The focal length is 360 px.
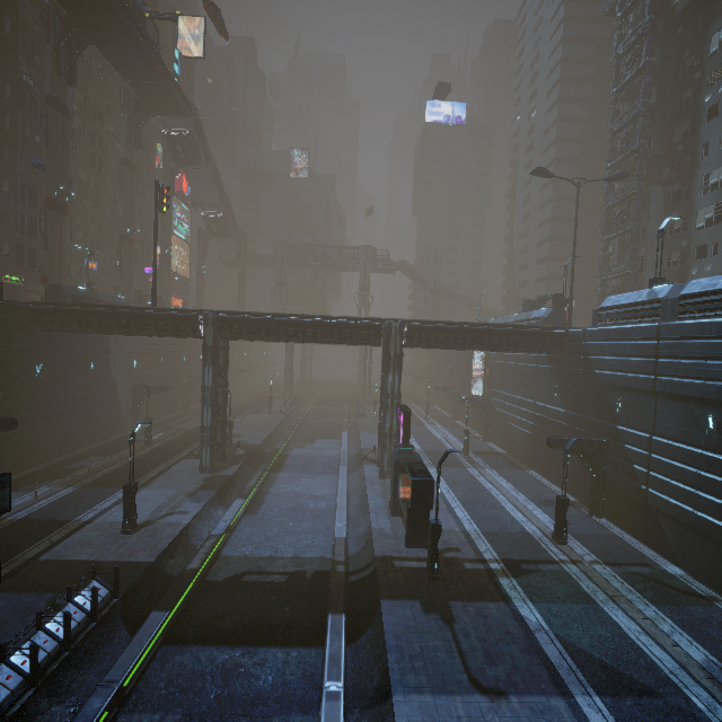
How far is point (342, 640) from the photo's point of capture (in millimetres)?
12719

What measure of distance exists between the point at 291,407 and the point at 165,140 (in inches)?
1592

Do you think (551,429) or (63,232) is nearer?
(551,429)

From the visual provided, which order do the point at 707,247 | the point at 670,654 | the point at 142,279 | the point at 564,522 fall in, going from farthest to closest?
the point at 142,279
the point at 707,247
the point at 564,522
the point at 670,654

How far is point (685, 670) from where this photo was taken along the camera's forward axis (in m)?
11.7

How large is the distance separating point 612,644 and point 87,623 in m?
18.1

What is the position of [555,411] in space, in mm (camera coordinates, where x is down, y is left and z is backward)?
(3905, -15136, -28078)

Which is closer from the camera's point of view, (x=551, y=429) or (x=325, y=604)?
(x=325, y=604)

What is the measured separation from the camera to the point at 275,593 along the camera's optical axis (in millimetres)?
15977

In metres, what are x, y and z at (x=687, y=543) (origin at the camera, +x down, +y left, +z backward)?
(8.67, -15.54, -17.17)

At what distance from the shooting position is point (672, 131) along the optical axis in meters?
35.1

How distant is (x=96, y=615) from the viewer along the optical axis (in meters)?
12.5

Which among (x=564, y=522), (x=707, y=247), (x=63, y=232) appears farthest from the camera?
(x=63, y=232)

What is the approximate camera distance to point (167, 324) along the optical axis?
85.5 feet

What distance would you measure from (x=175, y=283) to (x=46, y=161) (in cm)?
3668

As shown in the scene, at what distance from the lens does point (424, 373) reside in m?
76.4

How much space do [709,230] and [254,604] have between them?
143 ft

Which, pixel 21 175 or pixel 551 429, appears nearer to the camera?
pixel 551 429

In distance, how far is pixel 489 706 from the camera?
401 inches

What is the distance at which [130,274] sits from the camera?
4462 centimetres

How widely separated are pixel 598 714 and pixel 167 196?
37.2 meters

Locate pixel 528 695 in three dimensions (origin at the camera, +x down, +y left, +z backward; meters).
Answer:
(9.80, -4.91, -10.58)

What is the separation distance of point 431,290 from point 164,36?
65.5 m
